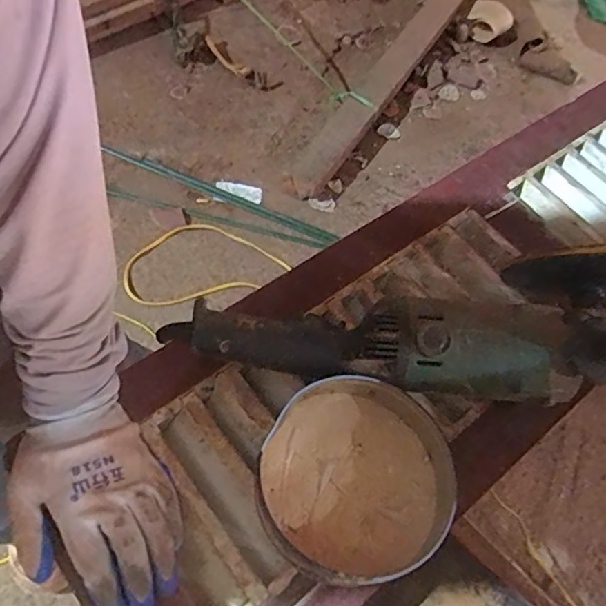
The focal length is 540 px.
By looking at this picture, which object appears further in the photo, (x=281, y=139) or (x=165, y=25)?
(x=165, y=25)

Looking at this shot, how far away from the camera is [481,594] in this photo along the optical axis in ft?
1.555

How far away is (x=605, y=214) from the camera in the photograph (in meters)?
0.661

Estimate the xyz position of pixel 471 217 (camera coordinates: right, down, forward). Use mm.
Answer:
(193, -98, 620)

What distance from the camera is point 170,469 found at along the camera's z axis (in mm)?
439

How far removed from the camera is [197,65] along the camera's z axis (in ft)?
5.854

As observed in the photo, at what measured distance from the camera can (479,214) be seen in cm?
62.2

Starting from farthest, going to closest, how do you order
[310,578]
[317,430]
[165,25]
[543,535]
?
[165,25] > [543,535] > [317,430] > [310,578]

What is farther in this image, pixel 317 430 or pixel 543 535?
pixel 543 535

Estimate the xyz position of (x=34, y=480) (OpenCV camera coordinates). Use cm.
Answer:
(-19.4, 12.9, 39.2)

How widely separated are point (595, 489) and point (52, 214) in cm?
140.3

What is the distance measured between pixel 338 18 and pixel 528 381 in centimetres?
199.0

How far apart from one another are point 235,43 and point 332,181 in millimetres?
681

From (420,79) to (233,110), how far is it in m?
0.691

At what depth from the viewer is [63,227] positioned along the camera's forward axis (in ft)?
1.016

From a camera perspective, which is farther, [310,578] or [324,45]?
[324,45]

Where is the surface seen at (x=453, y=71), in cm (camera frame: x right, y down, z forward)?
(55.5, -85.2, 199.2)

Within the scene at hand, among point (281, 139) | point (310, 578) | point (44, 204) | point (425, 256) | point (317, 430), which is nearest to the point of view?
point (44, 204)

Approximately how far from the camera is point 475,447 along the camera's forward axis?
516 mm

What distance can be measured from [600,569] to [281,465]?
3.644ft

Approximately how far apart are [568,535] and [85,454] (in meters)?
1.198

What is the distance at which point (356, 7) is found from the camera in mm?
2094

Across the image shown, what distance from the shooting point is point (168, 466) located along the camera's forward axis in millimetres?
441
